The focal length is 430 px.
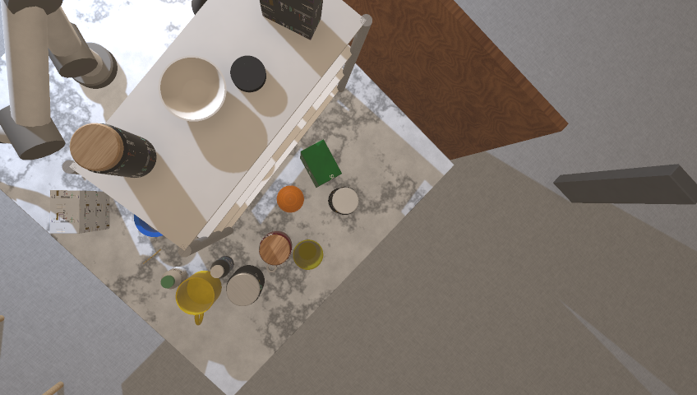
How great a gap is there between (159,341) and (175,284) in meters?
1.040

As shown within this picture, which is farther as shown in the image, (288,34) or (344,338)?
(344,338)

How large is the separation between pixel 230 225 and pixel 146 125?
0.487 m

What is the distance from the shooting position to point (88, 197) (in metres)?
0.994

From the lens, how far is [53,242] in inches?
72.88

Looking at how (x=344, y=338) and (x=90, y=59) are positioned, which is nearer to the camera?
(x=90, y=59)

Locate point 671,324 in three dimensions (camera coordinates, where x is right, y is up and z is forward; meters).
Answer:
(1.664, -0.653, 2.193)

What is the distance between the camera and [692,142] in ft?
7.252

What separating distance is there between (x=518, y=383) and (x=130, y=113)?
2.120 metres

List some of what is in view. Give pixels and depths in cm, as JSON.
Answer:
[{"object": "jar", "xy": [343, 200], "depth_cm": 105.4}, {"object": "cap", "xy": [248, 73], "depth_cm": 69.4}, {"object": "box", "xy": [320, 163], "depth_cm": 99.4}]

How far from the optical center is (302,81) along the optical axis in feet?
2.355

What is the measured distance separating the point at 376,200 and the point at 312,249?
0.222 metres

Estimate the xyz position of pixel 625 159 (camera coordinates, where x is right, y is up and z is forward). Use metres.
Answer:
(1.406, 0.194, 2.166)

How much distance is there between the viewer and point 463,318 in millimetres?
2064

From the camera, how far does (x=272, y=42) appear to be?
0.712m

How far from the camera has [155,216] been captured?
0.690 metres

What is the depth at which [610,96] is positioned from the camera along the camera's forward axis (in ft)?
7.080

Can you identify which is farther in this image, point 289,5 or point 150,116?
point 150,116
